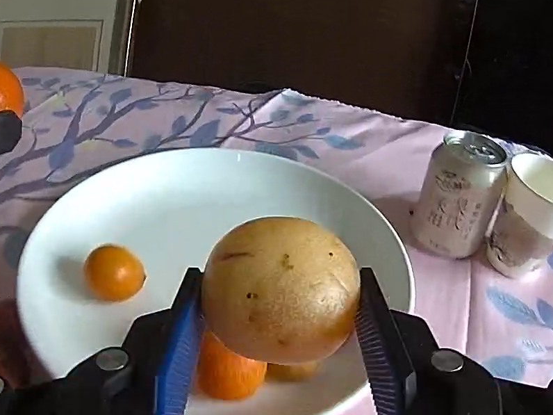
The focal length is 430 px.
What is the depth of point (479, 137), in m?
0.324
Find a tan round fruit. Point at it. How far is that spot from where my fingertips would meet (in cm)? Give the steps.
Where the fingertips would meet: at (284, 290), depth ≈ 12.9 cm
Tan round fruit: at (280, 286), depth ≈ 10.0 cm
Ahead = object depth − fingertip depth = 10.0 − 12.9 = -2.9 cm
Right of the fingertips ≈ -0.1 cm
Down from the fingertips ≈ -0.9 cm
Straight-line distance = √(ahead² + right² + down²) = √((-2.9)² + (-0.1)² + (-0.9)²) = 3.0 cm
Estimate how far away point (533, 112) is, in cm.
90.6
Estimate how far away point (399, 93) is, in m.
1.050
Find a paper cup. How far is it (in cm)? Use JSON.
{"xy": [547, 197], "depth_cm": 25.9}
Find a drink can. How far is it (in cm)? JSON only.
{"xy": [465, 176], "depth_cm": 29.3}
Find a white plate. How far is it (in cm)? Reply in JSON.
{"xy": [172, 204], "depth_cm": 34.4}
